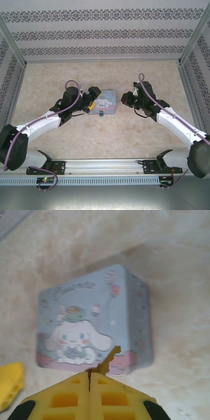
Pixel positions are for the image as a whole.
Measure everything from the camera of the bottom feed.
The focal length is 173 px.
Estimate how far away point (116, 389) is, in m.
0.072
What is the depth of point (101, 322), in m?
0.207
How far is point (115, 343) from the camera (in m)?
0.191
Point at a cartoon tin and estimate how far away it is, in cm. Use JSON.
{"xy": [93, 320], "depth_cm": 21.5}
